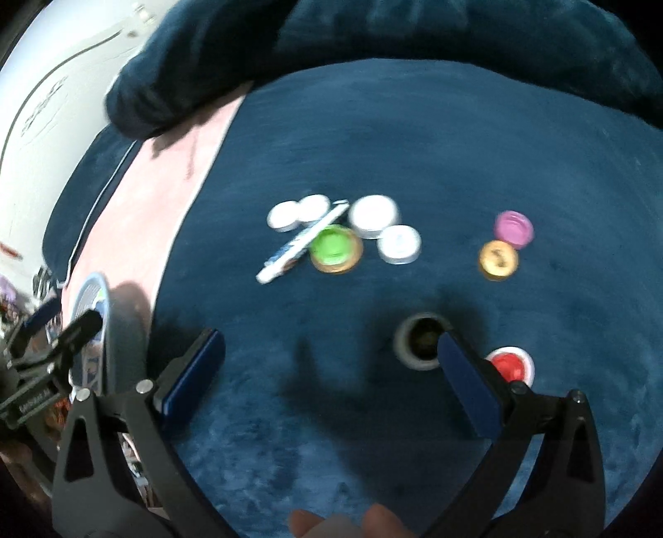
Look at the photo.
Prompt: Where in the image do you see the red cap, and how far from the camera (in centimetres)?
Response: (510, 366), 12.9 cm

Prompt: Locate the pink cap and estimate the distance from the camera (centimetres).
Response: (514, 228), 16.1 cm

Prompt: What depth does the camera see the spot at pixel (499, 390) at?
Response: 6.2 cm

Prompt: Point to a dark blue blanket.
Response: (414, 124)

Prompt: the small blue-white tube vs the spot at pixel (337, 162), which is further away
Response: the spot at pixel (337, 162)

